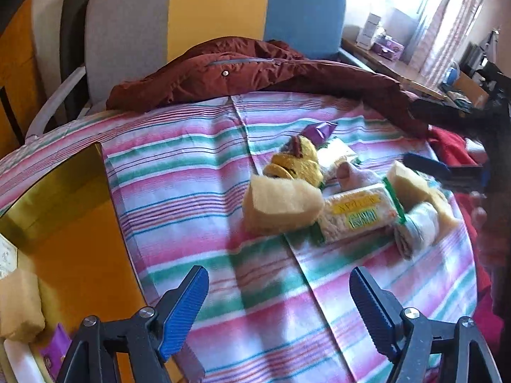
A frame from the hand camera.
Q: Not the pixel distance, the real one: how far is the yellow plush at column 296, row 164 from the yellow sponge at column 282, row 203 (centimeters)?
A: Best guess: 6.4 cm.
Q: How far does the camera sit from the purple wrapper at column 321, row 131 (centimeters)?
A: It's 28.3 cm away.
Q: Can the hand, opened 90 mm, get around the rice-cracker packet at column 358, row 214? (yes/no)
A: yes
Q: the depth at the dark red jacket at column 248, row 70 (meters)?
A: 0.325 m or so.
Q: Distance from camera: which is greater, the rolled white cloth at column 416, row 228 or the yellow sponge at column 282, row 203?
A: The rolled white cloth is deeper.
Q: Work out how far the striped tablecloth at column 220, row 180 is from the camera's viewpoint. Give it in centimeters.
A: It's about 25.7 cm away.
